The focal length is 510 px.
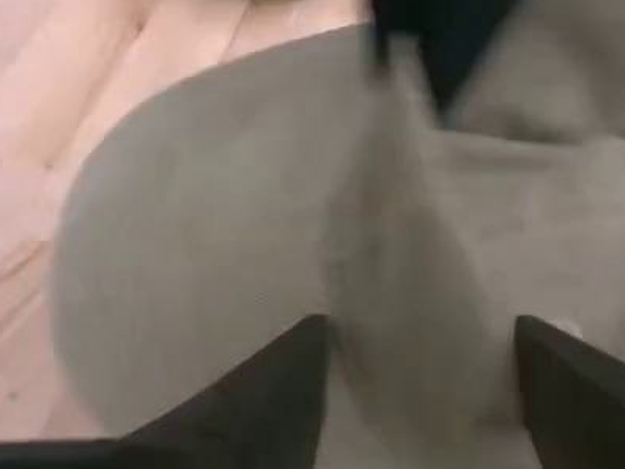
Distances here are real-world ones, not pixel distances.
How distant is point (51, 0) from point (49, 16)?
0.013 m

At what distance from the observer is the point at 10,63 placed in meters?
0.275

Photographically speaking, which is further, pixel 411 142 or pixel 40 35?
pixel 40 35

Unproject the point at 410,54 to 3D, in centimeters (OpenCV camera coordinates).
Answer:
(1.9, -3.6, 10.0)

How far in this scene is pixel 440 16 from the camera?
0.306ft

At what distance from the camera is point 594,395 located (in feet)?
0.225

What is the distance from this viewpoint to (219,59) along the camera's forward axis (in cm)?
29.2

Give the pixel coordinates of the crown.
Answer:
(421,262)

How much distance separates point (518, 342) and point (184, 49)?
0.837ft

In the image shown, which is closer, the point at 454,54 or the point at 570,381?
the point at 570,381

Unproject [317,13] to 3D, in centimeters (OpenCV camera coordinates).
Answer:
(0.4, -13.6, 31.9)

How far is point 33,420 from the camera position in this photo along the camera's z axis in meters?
0.195

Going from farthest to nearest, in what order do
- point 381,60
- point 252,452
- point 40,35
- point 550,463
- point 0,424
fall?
point 40,35 > point 0,424 > point 381,60 > point 550,463 > point 252,452

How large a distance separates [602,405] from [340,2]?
312 mm

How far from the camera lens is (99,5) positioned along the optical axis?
0.990 feet

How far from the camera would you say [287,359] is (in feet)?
0.269

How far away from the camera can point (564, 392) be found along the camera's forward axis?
0.252 ft

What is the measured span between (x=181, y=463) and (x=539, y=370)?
0.066 m
